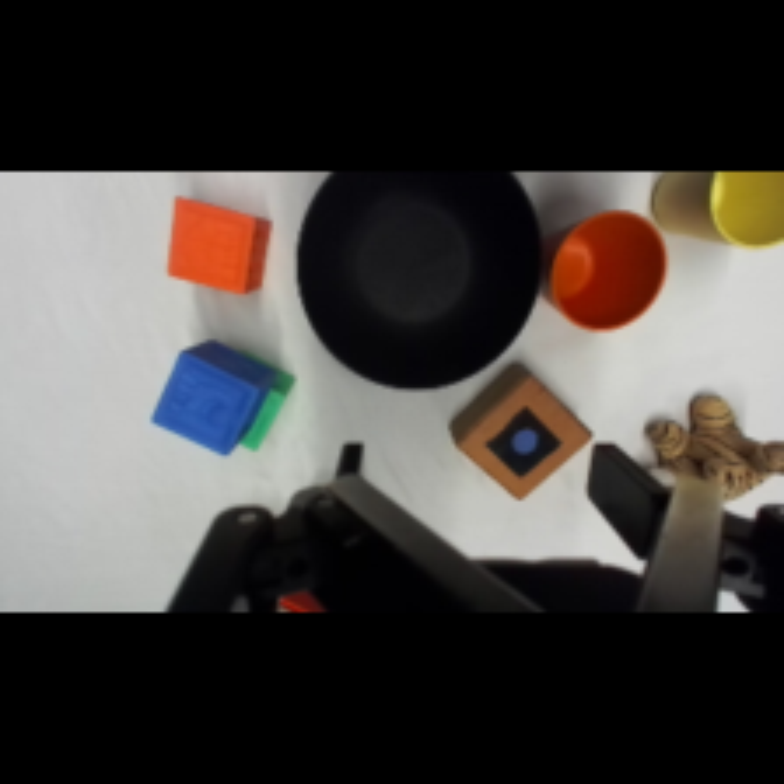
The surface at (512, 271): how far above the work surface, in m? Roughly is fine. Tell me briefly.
Its height is 0.04m.
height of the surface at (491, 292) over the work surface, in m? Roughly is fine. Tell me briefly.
It's 0.02m up.
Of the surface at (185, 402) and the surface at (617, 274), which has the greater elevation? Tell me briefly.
It's the surface at (185, 402).
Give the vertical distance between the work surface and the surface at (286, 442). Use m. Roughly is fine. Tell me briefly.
Its height is 0.00m.
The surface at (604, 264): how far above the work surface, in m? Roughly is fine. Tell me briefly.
It's 0.02m up.
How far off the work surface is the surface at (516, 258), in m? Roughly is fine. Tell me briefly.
It's 0.04m up.
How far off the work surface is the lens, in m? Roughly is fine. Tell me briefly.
It's 0.38m up.
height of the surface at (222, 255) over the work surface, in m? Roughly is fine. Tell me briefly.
Its height is 0.05m.
